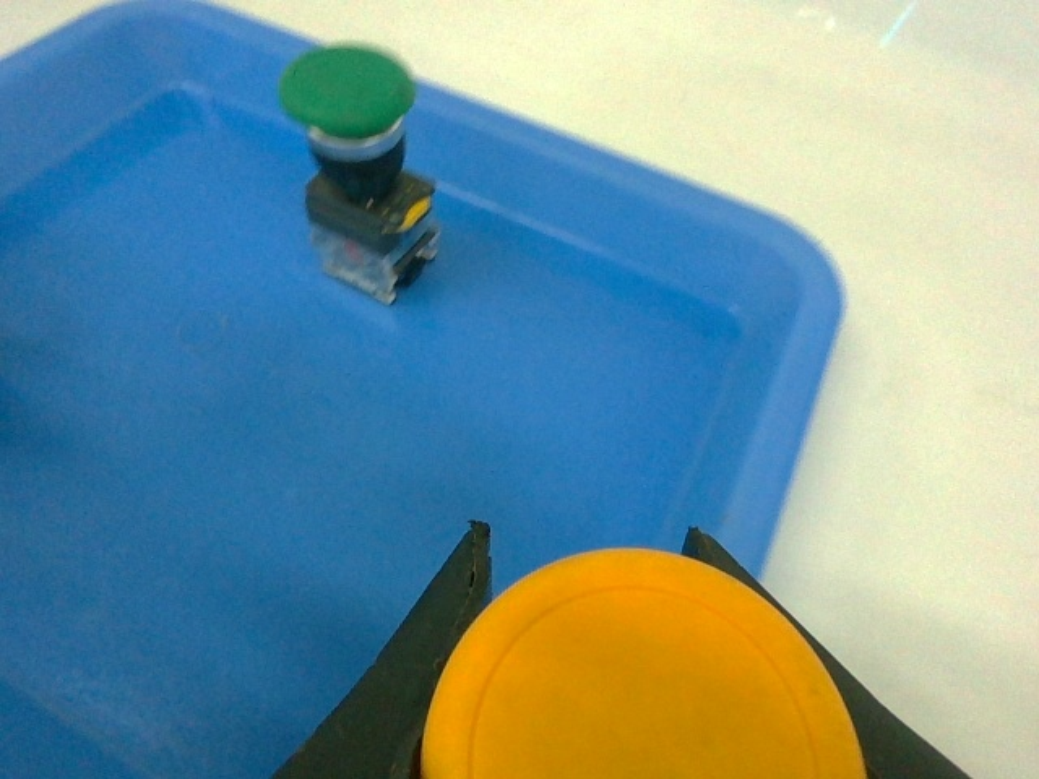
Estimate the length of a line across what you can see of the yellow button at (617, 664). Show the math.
Physical span ≈ 3.7 cm
Opposite edges: (447, 664), (820, 664)
Span in pixels = 820 − 447 = 373 px
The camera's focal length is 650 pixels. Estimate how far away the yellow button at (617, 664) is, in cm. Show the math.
Distance = focal length × physical span / span in pixels = 650 × 3.7 / 373 = 6.4 cm
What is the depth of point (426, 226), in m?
0.227
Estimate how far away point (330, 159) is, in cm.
19.0
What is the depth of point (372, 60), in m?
0.188
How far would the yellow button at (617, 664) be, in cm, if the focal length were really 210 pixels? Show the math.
Distance = focal length × physical span / span in pixels = 210 × 3.7 / 373 = 2.1 cm
